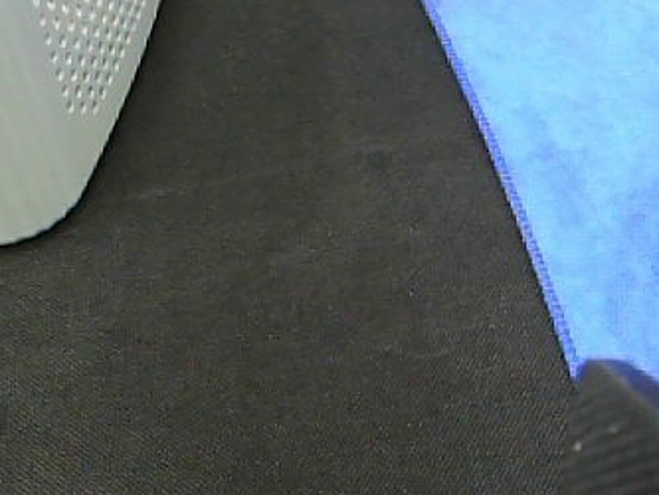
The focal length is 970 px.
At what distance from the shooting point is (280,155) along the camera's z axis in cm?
48.2

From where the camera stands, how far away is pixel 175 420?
39.9cm

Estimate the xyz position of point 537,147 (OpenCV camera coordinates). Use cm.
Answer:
(10.1, -4.9, 47.9)

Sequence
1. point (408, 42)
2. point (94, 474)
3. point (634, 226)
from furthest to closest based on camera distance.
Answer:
1. point (408, 42)
2. point (634, 226)
3. point (94, 474)

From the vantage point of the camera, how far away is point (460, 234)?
0.450 meters

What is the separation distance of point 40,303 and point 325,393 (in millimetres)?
135

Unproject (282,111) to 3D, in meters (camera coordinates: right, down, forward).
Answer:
(-0.024, -0.070, 0.500)

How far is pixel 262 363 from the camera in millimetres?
413

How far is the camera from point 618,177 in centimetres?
46.6

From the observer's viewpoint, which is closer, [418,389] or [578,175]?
[418,389]

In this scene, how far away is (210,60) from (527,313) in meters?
0.222

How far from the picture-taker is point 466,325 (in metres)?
0.421

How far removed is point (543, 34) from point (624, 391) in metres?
0.444

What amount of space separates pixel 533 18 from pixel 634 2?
5.6cm

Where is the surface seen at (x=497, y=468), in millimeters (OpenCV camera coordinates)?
(63, 83, 384)

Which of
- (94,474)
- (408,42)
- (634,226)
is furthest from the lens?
(408,42)

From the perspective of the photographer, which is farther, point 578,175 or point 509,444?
point 578,175

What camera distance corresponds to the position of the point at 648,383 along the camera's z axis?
0.114 metres

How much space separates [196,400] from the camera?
404mm

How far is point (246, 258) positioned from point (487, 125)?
14.0 centimetres

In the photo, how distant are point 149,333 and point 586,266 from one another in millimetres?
193

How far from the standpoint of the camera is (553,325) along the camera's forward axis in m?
0.420
